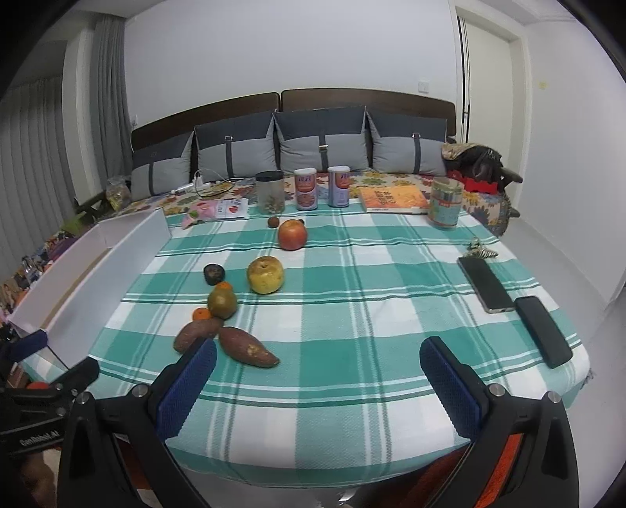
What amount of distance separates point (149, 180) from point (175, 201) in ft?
1.514

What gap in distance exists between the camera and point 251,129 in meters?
1.294

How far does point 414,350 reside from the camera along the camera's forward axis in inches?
11.67

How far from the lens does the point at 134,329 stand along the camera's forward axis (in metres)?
0.334

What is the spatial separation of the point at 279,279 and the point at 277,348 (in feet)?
0.400

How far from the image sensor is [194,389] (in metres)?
0.080

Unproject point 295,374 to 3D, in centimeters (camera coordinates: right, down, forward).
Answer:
(-2.6, 13.2, 28.1)

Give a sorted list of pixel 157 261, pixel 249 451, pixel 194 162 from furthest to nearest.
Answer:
pixel 194 162 > pixel 157 261 > pixel 249 451

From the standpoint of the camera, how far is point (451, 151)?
124.6 cm

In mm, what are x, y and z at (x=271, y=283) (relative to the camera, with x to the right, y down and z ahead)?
(-73, 24, 387)

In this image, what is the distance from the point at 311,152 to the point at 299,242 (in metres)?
1.058

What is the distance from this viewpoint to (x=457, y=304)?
1.170ft

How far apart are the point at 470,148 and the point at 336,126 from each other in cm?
86.9

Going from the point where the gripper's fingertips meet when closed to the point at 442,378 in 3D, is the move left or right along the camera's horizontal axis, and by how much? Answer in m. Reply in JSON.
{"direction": "right", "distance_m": 0.050}

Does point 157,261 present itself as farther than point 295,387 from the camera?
Yes

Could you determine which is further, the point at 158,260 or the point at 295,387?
the point at 158,260

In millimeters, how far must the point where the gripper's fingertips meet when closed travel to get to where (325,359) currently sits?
188

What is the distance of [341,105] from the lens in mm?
1334

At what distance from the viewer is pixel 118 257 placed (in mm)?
390

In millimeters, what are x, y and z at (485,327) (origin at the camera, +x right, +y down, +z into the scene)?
(271, 94, 307)

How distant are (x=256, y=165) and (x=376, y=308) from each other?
1.317m

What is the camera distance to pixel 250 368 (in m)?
0.287

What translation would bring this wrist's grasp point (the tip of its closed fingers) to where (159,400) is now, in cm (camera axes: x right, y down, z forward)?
(-5.2, 0.6, -7.2)

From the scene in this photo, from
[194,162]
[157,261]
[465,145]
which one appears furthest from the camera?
[194,162]

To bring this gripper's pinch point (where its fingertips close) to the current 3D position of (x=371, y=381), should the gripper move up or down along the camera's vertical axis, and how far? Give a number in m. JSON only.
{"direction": "down", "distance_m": 0.101}

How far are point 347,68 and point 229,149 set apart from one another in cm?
100.7

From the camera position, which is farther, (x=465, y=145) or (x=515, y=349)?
(x=465, y=145)
